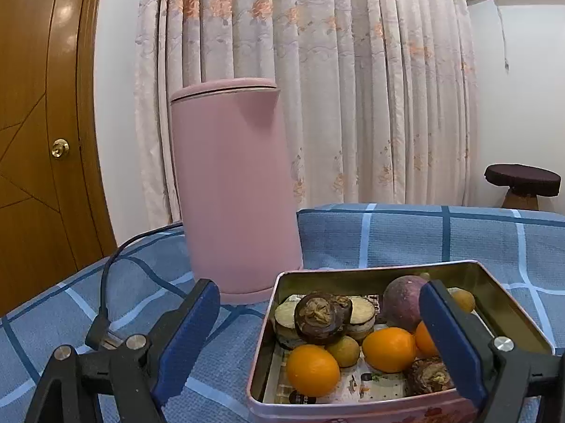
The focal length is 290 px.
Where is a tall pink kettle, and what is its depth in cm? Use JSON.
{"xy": [238, 208], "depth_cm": 26.8}
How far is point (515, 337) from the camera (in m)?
0.174
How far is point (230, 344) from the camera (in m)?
0.225
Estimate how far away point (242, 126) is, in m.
0.249
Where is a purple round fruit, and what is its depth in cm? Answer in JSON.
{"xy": [399, 306], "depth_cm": 21.8}
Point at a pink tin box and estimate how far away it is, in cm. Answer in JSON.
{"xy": [381, 415], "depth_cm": 12.1}
